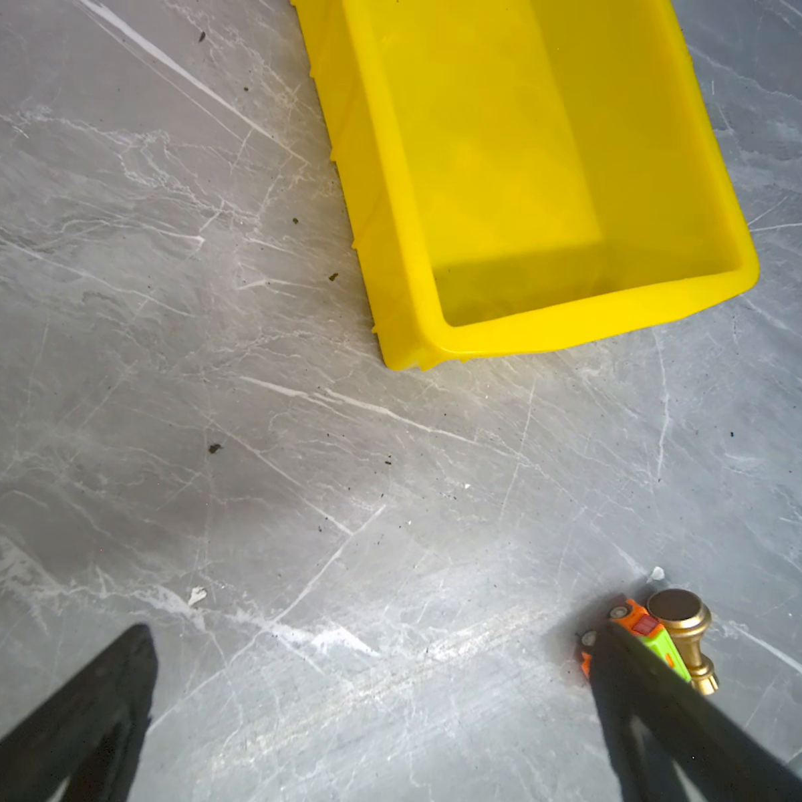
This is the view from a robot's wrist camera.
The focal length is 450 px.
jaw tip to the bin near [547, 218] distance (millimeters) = 253
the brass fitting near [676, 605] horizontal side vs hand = right
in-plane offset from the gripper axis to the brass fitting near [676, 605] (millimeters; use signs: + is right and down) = 153, 111
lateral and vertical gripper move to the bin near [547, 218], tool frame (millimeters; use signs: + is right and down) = 99, -54
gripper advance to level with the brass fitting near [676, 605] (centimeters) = 10.1
